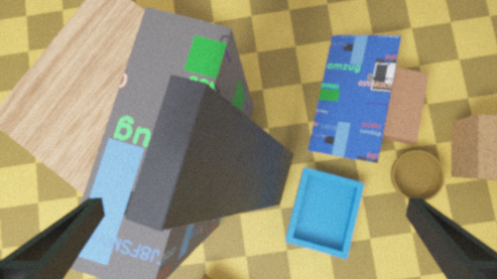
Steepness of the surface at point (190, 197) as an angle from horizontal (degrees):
79 deg
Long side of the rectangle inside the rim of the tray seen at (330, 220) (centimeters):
6.5 cm
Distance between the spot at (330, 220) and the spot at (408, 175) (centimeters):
9.4 cm
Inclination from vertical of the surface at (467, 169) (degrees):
0 deg
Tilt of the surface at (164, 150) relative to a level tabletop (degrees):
11 deg
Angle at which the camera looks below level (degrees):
83 deg
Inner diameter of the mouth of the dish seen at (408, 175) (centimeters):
4.8 cm
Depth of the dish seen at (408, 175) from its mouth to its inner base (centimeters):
1.4 cm
